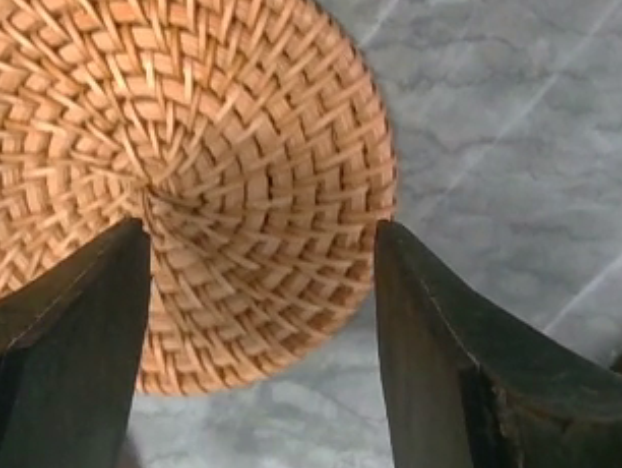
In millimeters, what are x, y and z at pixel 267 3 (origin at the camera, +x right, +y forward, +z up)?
(-8, 147, 43)

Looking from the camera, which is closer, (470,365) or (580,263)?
(470,365)

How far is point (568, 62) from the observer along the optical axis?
0.512ft

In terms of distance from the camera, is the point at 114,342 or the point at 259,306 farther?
the point at 259,306

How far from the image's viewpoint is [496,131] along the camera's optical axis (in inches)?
6.37

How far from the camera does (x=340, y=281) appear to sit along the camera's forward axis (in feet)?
0.550

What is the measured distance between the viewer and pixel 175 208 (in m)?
0.161

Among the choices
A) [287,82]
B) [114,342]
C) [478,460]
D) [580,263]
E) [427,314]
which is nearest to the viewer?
[478,460]

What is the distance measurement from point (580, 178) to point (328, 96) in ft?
0.183

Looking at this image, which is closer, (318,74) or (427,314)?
(427,314)

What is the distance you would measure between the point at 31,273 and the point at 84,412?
0.067 metres

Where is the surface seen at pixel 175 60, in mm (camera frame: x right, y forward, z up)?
(-26, 149, 33)

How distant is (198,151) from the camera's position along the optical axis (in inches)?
6.13

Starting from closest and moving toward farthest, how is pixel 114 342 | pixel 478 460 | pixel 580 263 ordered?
pixel 478 460, pixel 114 342, pixel 580 263

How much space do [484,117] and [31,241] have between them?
3.78 inches

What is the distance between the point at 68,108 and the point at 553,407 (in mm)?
116

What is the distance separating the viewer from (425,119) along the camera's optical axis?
0.161m

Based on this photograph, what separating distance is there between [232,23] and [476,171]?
0.058 m

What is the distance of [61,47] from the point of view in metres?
0.149

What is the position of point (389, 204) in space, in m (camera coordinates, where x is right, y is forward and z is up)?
(0.016, 0.162, 0.006)

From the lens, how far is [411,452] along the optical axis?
0.349 feet

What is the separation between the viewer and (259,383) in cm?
18.6

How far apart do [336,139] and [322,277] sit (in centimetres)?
3.0
